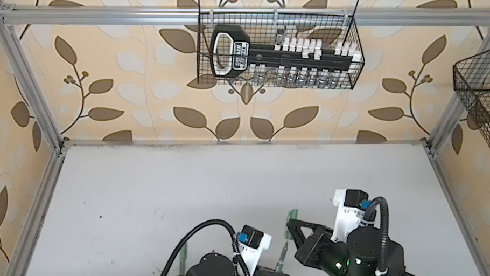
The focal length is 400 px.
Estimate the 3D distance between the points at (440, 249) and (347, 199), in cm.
50.3
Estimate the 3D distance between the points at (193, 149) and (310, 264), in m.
0.669
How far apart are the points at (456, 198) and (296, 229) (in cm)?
70.6
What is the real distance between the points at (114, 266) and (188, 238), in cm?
33.3
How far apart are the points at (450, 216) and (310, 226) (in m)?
0.596
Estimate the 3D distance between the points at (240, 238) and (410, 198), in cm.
65.7
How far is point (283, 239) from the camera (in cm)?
72.5
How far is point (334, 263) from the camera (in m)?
0.614
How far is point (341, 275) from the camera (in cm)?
61.4
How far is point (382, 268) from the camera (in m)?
0.506
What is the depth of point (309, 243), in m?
0.658
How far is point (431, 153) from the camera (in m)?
1.230
